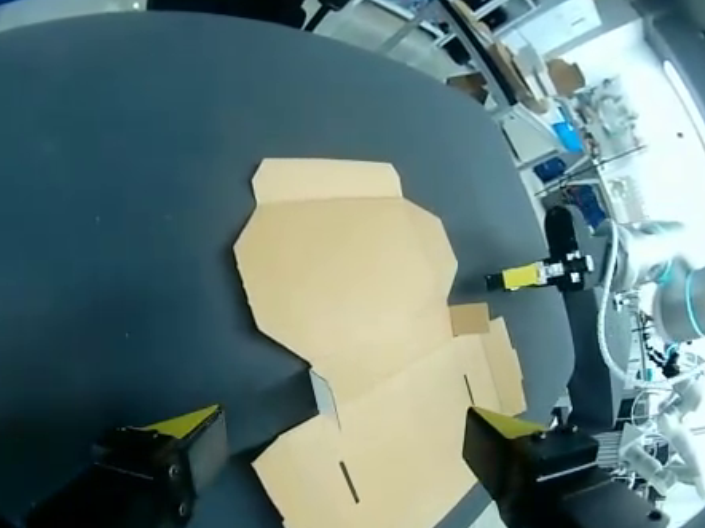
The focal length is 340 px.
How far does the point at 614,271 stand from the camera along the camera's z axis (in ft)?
1.18

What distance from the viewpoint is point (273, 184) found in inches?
11.19

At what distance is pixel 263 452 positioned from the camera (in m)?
0.19

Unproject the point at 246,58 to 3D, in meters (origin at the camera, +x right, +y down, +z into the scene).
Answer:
(-0.118, -0.238, 0.318)

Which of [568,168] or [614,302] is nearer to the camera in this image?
[614,302]

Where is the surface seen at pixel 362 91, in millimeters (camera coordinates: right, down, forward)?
(15, -241, 425)

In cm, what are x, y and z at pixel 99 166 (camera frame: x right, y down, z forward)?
(-19.1, -8.0, 19.5)

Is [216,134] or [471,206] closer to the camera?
[216,134]

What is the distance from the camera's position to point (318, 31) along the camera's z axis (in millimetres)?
1773

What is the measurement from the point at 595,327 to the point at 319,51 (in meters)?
1.18

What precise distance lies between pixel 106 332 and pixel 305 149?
0.809 feet

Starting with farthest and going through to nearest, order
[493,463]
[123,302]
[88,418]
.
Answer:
[123,302], [88,418], [493,463]

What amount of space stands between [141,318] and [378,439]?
22.1 cm

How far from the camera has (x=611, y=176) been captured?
329.9cm

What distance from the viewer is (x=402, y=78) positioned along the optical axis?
0.51 m

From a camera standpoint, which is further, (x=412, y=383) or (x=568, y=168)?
(x=568, y=168)

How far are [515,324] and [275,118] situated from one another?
45.0cm

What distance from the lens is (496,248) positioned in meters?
0.51

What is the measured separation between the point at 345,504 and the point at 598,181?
4322 mm

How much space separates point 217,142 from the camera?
0.27 m

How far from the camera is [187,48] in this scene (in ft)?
0.90

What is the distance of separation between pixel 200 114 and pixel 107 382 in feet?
0.77

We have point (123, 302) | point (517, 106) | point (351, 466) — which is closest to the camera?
point (123, 302)
